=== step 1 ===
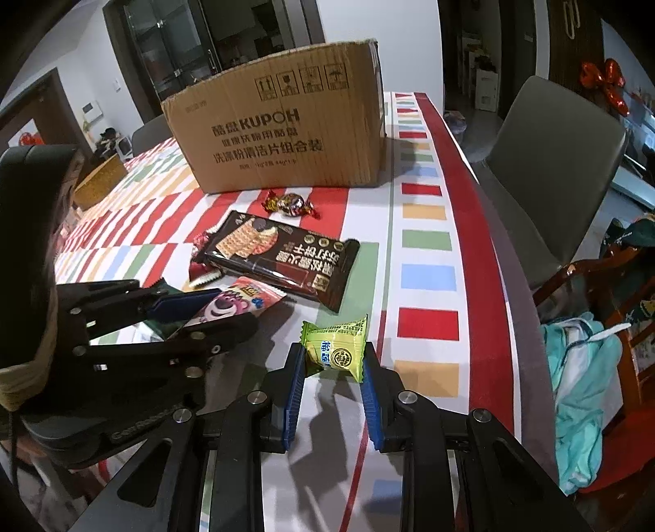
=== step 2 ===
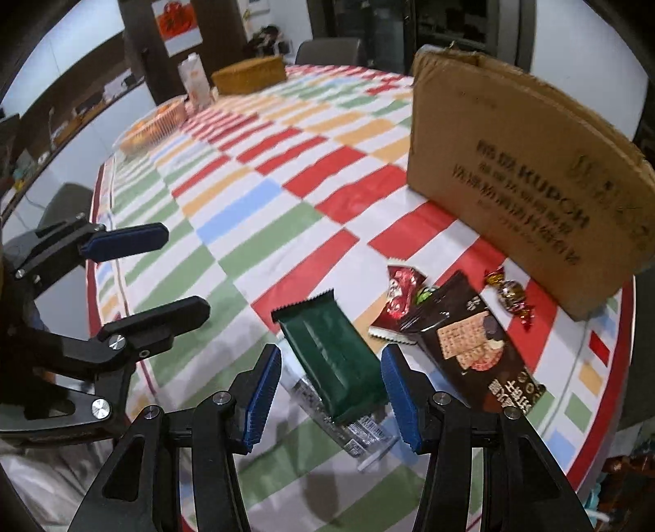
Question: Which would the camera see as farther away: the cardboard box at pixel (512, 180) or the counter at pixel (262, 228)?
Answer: The counter

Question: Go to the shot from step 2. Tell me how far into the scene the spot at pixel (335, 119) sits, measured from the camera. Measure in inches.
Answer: 14.5 inches

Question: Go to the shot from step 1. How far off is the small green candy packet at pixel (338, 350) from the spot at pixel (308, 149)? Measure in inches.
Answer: 7.7 inches

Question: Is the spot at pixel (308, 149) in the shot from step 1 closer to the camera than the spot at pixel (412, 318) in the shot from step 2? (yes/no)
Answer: No

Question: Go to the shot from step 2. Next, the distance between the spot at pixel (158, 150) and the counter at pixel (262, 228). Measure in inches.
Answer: 20.0 inches

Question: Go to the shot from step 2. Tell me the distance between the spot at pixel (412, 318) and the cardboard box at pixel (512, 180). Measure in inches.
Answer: 5.2 inches

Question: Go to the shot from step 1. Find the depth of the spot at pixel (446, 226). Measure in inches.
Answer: 7.8 inches

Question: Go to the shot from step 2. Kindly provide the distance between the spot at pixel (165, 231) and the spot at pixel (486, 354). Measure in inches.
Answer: 8.6 inches

